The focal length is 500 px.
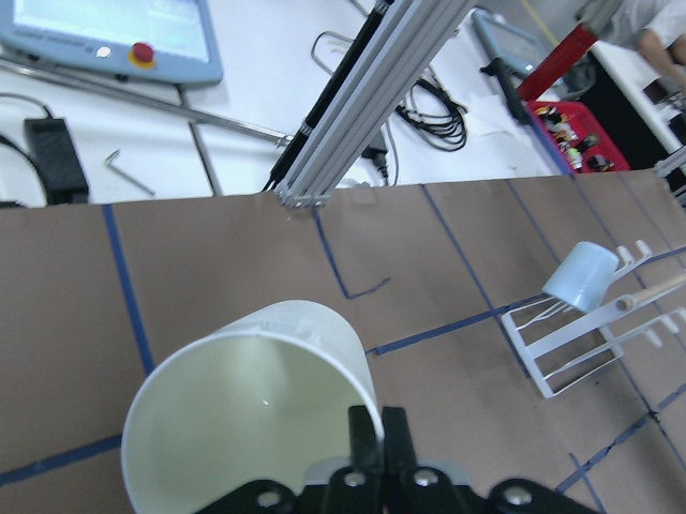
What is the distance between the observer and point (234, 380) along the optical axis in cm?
21.2

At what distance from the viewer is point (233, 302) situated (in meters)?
0.540

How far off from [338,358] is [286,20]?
120.5cm

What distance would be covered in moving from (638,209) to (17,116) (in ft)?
4.253

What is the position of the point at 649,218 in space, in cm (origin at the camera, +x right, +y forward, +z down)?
(75.5, 124.0, -9.4)

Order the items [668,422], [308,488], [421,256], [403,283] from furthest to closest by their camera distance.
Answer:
[668,422]
[421,256]
[403,283]
[308,488]

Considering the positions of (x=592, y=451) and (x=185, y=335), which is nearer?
(x=185, y=335)

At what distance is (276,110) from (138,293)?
582 mm

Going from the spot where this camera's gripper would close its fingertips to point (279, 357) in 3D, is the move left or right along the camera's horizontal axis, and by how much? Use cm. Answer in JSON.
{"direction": "left", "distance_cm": 4.2}

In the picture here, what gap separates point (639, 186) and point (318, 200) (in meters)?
1.061

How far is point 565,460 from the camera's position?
0.667 metres

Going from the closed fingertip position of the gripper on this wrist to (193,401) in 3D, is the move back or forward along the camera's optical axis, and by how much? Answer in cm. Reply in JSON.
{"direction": "forward", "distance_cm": 3.4}

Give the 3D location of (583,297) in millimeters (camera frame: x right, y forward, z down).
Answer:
(317, 665, 55)

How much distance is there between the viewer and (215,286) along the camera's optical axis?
1.770 feet

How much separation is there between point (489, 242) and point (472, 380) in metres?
0.277

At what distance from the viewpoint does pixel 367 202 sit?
0.743 metres

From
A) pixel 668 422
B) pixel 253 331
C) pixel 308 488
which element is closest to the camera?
pixel 308 488

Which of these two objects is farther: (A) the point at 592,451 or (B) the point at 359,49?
(A) the point at 592,451

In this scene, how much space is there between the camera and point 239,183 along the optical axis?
0.783m

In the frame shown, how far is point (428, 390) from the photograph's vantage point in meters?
0.615

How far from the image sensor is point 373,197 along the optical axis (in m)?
0.758

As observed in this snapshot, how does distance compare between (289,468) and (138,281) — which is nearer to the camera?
(289,468)

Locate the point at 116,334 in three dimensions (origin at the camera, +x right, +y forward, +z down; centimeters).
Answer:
(-21.5, 46.1, 7.3)

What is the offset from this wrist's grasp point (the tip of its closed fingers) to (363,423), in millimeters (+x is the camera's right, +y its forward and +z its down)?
(-7, -17, -10)

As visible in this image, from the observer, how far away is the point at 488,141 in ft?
4.428

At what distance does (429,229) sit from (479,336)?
184 millimetres

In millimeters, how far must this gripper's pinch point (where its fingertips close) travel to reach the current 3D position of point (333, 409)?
56
